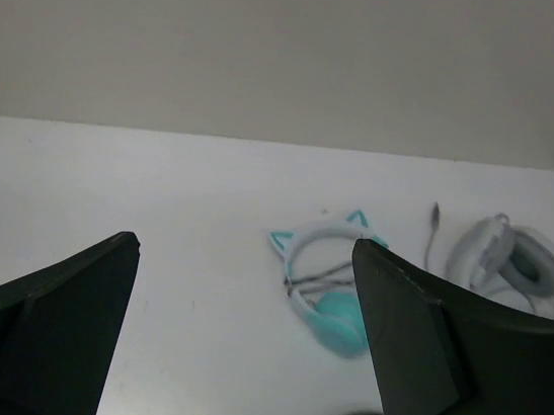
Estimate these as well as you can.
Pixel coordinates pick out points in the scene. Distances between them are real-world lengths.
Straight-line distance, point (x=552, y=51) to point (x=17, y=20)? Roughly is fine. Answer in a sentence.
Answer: In the real scene, point (x=552, y=51) and point (x=17, y=20) are separated by 74 centimeters, point to point.
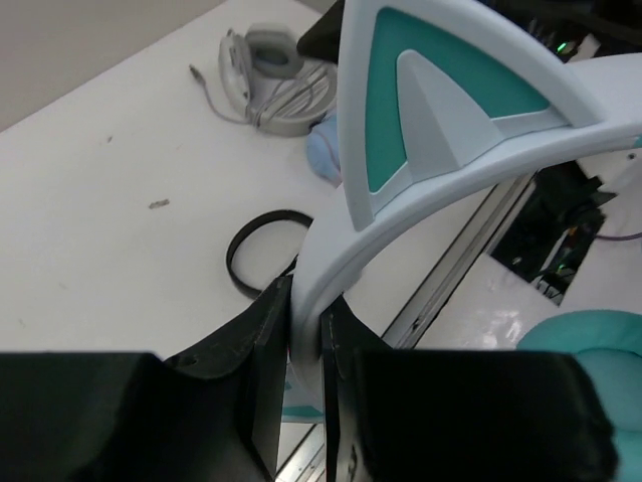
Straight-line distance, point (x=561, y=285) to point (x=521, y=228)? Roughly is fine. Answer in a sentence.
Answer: In the real scene, point (x=561, y=285) and point (x=521, y=228) are separated by 10 centimeters, point to point.
